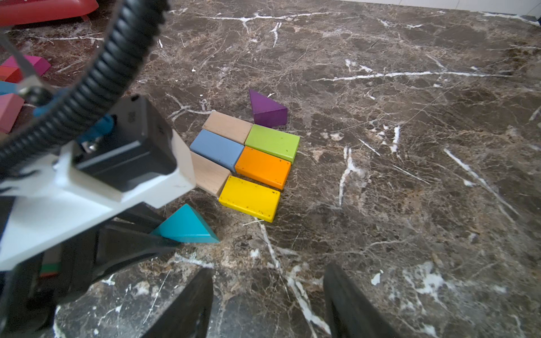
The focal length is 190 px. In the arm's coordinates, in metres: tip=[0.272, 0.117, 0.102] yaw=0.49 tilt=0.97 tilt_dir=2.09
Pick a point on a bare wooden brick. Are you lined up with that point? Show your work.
Bare wooden brick: pixel (209, 175)
Where the gripper would land if lowered vertically: (274, 277)
Error right in the picture ~ -0.071 m
Error up in the picture ~ 0.091 m
Picture right, in the arm's axes = (cos(yaw), sin(yaw)) = (cos(0.49), sin(0.49)) = (0.882, 0.471)
Picture up, in the arm's axes = (-sin(yaw), cos(yaw)) = (-0.471, 0.882)
Move = error right * picture right + error up * picture up = -0.071 * (0.882, 0.471) + 0.091 * (-0.471, 0.882) = (-0.105, 0.047) m
Goal = tip + move = (0.272, 0.117) + (-0.105, 0.047) = (0.167, 0.164) m
Length of the move = sqrt((-0.105)**2 + 0.047**2) = 0.115 m
Lined up (within 0.02 m)? 0.115 >= 0.02, so no
